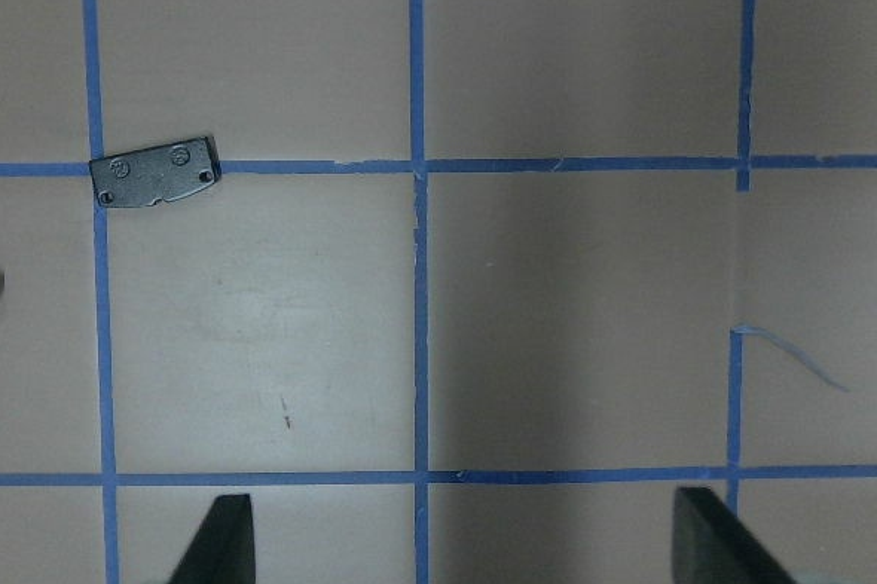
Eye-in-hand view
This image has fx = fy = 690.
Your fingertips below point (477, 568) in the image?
No.
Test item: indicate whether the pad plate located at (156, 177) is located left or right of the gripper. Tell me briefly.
Left for the pad plate.
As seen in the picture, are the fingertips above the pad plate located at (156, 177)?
No.
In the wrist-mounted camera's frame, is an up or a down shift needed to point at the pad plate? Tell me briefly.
Up.
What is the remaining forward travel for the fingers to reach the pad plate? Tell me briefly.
0.355 m or so.
